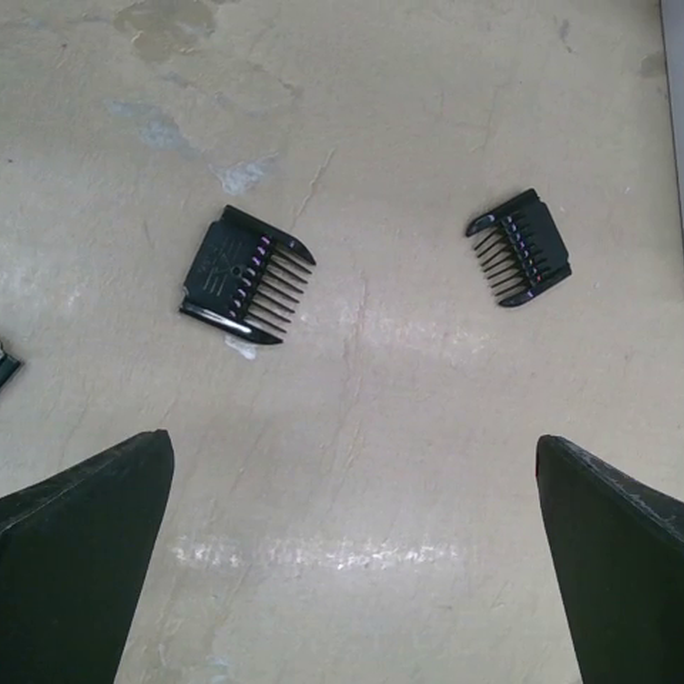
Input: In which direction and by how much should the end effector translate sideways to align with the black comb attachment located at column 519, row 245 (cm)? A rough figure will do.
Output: Right 8 cm.
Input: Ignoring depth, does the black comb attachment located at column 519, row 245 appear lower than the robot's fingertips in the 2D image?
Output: No.
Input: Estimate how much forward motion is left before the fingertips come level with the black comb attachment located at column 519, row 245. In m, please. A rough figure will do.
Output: Around 0.16 m.
